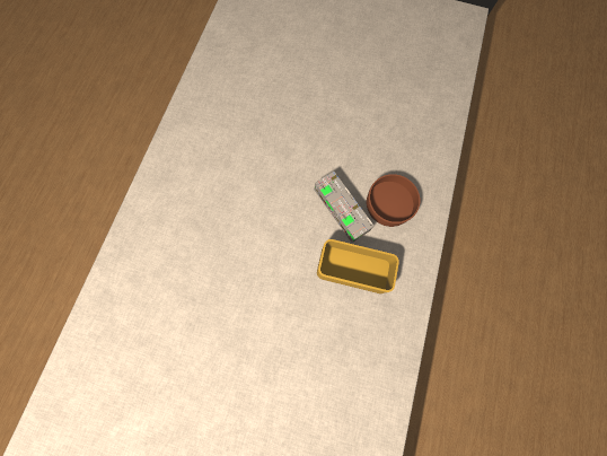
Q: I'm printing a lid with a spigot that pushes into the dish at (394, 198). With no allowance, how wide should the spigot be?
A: 12.8 centimetres
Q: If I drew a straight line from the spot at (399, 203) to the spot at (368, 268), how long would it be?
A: 19.8 centimetres
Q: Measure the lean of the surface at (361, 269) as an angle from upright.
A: 90°
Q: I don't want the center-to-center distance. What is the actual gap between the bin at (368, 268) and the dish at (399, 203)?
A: 8.4 centimetres
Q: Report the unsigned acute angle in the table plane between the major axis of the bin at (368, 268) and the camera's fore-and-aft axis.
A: 81°
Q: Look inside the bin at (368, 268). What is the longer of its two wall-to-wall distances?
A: 17.6 centimetres
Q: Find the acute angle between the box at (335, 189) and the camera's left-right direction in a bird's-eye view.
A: 57°
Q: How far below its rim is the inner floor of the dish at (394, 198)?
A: 3.9 centimetres
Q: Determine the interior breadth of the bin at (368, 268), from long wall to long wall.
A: 8.3 centimetres
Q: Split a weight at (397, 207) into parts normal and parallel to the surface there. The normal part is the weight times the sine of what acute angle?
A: 90°
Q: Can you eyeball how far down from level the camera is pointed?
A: 77°
